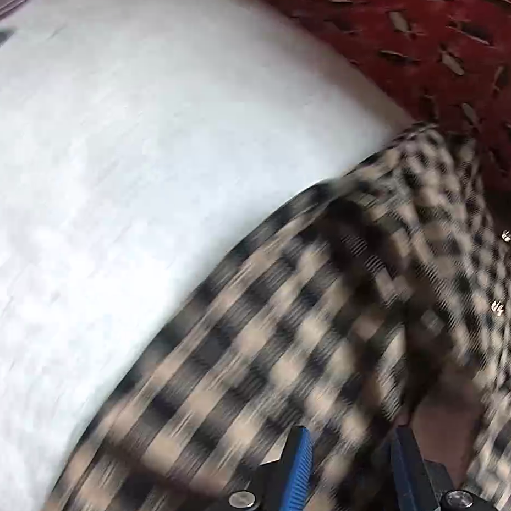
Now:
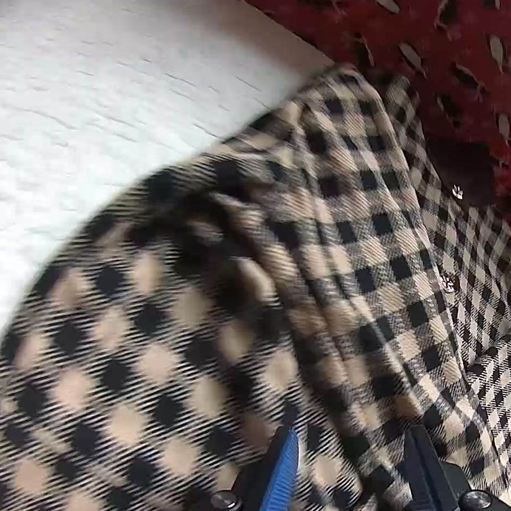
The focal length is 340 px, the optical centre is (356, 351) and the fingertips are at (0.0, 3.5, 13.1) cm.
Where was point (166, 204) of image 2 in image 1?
[325, 205]
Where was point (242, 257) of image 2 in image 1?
[372, 264]
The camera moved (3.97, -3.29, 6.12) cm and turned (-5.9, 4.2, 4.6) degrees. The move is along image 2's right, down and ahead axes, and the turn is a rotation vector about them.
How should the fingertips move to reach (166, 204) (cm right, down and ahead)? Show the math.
Same point in image 1: (325, 205)
Lens distortion: too large to triangulate
Estimated depth: about 11.6 cm
Right of the camera: about -7.9 cm
Down from the camera: about -6.1 cm
Offset = (right, down, depth) - fingertips = (-7.9, -6.1, 11.6) - (0.0, 3.5, 13.1) = (-7.9, -9.6, -1.5) cm
Would closing now pinch that exact spot? no
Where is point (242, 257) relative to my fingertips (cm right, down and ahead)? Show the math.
Same point in image 1: (372, 264)
Lens distortion: too large to triangulate
Estimated depth: about 13.6 cm
Right of the camera: about -4.9 cm
Down from the camera: about -4.0 cm
Offset = (right, down, depth) - fingertips = (-4.9, -4.0, 13.6) - (0.0, 3.5, 13.1) = (-4.9, -7.5, 0.5) cm
Would closing now pinch that exact spot? no
